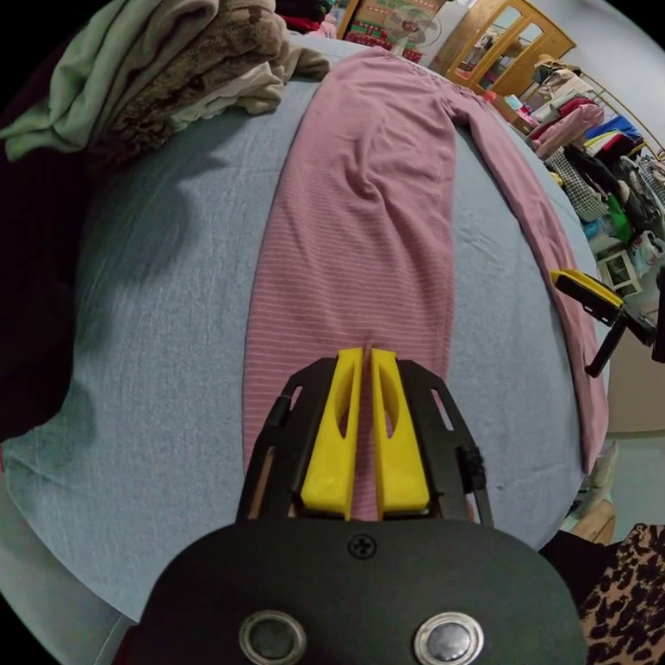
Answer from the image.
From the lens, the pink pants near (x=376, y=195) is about 22.6 centimetres away.
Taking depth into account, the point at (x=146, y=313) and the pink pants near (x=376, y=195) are 23.3 centimetres apart.
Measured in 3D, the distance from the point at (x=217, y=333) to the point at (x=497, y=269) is 31.1 centimetres.
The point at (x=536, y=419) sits 21.1 centimetres from the camera.
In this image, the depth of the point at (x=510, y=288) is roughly 25.2 centimetres.
